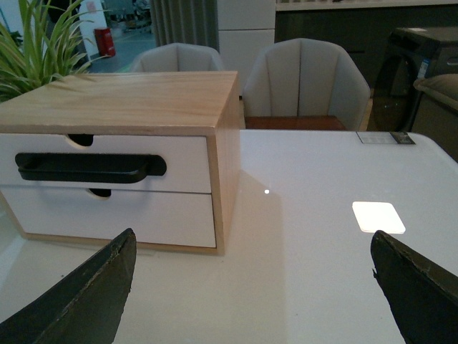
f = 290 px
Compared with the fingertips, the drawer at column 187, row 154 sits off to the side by 6 cm left.
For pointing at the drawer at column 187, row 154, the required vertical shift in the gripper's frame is down.
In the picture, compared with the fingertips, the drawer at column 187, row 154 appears higher.
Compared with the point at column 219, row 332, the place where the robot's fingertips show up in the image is higher.
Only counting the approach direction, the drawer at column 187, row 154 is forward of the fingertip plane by 23 cm.
